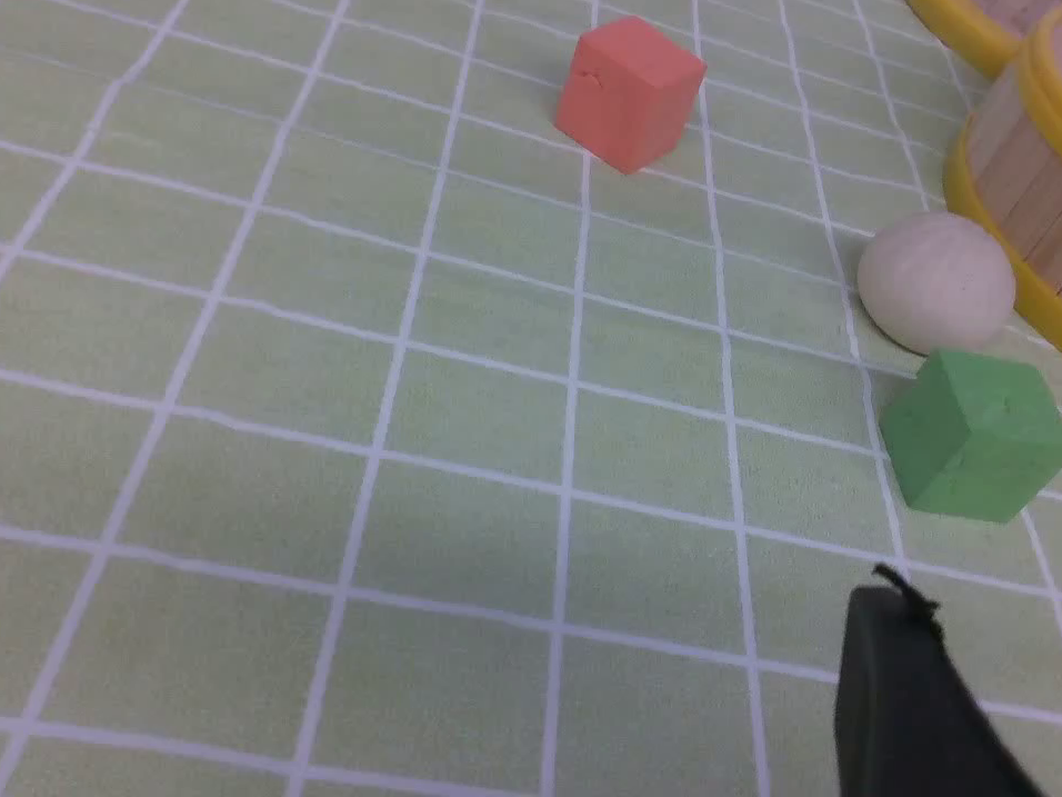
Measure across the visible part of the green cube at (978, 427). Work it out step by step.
Physical size ≈ 4.8 cm
Endpoints: (964, 517), (990, 356)
Size in pixels = √((990 − 964)² + (517 − 356)²) = 163 px
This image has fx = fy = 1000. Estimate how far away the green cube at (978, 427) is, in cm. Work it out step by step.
Distance from the camera = focal length × physical size ÷ size in pixels = 1000 × 4.8 ÷ 163 = 29.4 cm
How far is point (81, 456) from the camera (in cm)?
21.9
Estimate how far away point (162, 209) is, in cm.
27.3
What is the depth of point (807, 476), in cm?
29.0
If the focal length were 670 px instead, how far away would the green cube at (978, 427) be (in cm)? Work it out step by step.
Distance from the camera = focal length × physical size ÷ size in pixels = 670 × 4.8 ÷ 163 = 19.7 cm
